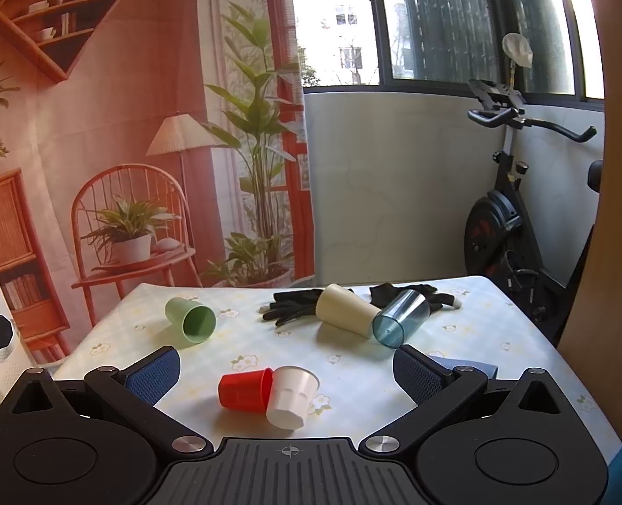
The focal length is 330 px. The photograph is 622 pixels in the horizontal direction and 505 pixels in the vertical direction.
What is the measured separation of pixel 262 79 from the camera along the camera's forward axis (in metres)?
1.06

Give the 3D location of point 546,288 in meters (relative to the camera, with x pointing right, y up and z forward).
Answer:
(0.791, -0.106, 0.890)

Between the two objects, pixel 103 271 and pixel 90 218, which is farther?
pixel 103 271

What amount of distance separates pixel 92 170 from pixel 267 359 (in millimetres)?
814

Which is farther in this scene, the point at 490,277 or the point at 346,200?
the point at 346,200

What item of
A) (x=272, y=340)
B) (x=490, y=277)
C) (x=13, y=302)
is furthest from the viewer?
(x=490, y=277)

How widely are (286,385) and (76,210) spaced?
896mm

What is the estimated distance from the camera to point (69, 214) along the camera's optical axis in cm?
82.8

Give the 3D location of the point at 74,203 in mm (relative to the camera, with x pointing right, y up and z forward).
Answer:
(-739, 165, 831)

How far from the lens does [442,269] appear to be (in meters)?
1.69

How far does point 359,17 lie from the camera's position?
1.35 m

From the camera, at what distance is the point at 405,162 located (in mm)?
1508

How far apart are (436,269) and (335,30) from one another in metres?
1.36

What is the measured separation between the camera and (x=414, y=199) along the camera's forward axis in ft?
5.16

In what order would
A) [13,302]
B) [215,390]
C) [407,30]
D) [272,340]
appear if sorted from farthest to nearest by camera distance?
[407,30], [13,302], [272,340], [215,390]

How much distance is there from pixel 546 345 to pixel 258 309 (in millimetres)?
577

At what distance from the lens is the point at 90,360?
493 mm

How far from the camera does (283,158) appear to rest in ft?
3.95

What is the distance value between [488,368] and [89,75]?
1.20 meters

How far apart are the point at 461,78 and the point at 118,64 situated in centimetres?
162.5

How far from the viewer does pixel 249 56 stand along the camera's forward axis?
3.296 feet

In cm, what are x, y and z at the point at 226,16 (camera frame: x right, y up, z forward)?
(-27.5, 83.2, 90.6)

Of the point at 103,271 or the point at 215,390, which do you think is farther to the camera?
the point at 103,271
